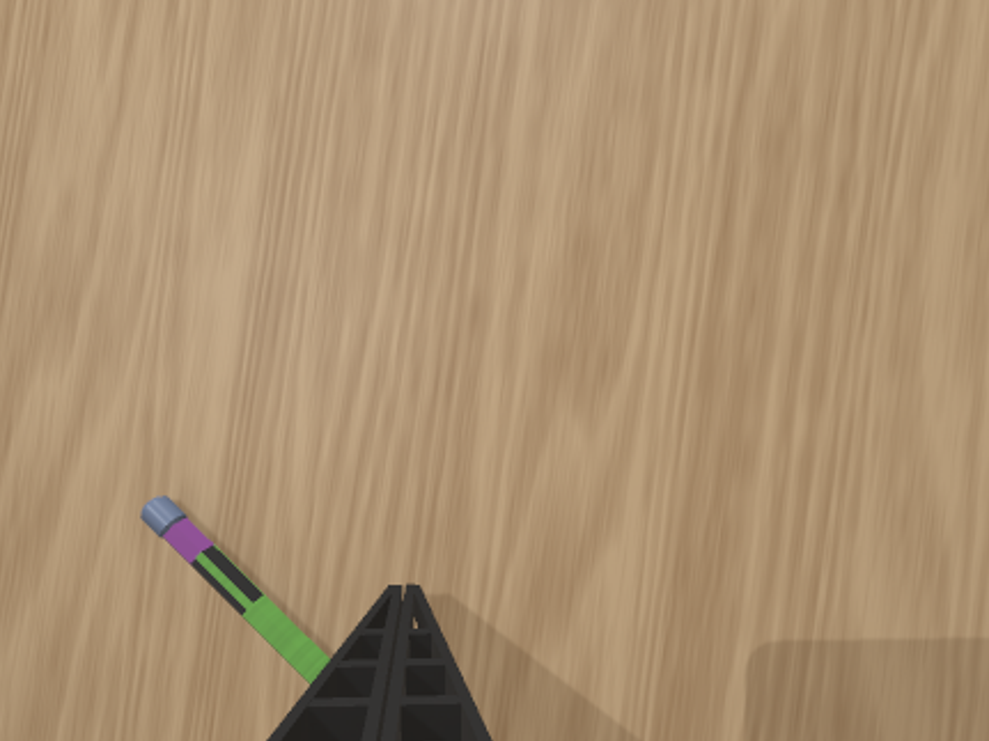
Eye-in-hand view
Euclidean distance to the pencil from fingertips (mm) = 41
point (893, 152) horizontal offset from tool tip (mm; count right as positive) = 109
gripper approach distance point (873, 276) (mm) = 17
left/right shift for point (873, 276) (mm; positive means right) = 104
